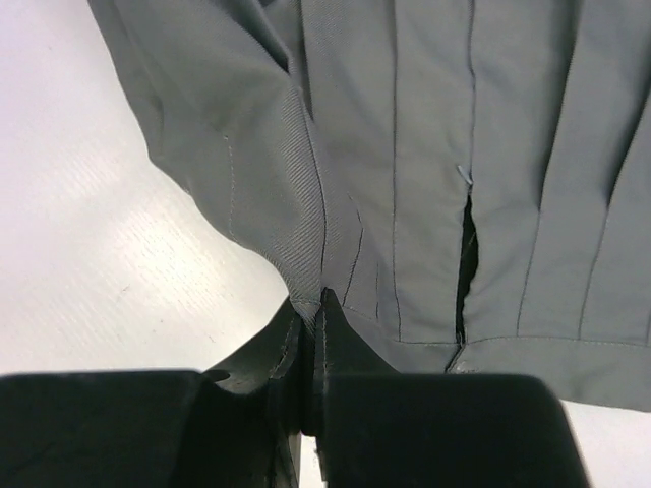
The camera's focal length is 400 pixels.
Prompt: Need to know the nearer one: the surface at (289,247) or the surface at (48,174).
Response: the surface at (289,247)

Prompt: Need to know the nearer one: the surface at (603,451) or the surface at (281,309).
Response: the surface at (281,309)

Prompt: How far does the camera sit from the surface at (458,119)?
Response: approx. 9.3 in

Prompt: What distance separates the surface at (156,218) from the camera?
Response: approx. 9.9 in

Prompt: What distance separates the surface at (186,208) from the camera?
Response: approx. 9.9 in

